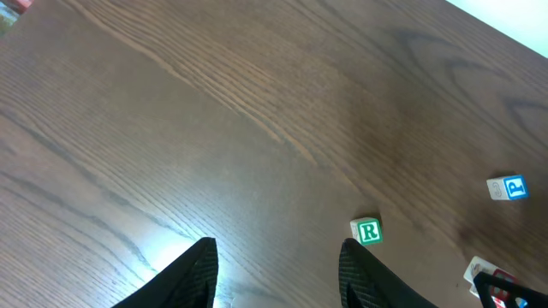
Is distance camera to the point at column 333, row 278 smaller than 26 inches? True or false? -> True
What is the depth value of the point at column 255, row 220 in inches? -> 15.5 inches
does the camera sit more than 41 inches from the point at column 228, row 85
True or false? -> False
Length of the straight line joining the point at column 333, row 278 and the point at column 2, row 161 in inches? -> 19.8 inches
